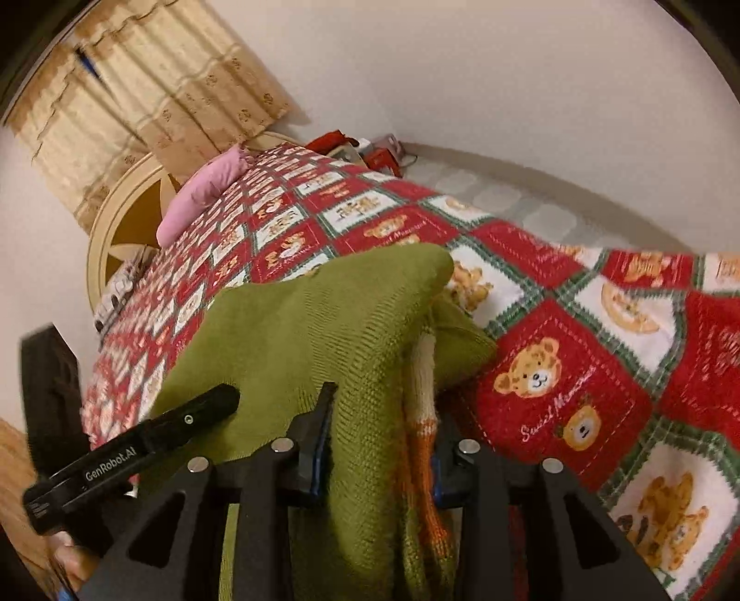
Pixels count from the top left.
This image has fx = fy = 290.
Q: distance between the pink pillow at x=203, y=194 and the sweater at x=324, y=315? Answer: 119.6cm
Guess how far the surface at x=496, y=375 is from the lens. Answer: 12.7cm
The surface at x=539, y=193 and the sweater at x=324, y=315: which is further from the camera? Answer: the surface at x=539, y=193
